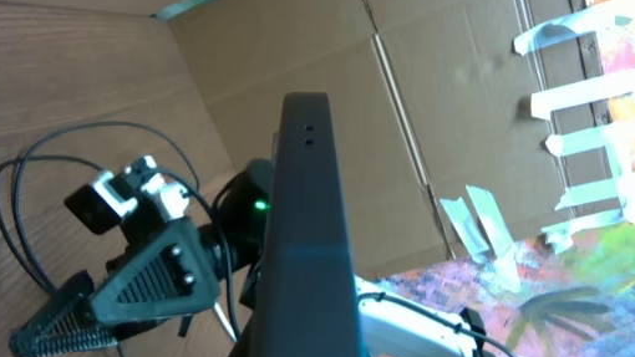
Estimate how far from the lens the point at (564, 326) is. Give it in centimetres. 108.6 cm
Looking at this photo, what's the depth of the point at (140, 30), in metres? 0.812 m
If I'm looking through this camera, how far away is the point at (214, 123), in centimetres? 100.0 cm
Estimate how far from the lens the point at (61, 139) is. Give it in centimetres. 52.8 cm
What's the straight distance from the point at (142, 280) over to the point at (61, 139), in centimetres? 37.4 cm
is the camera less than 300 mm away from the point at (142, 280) Yes
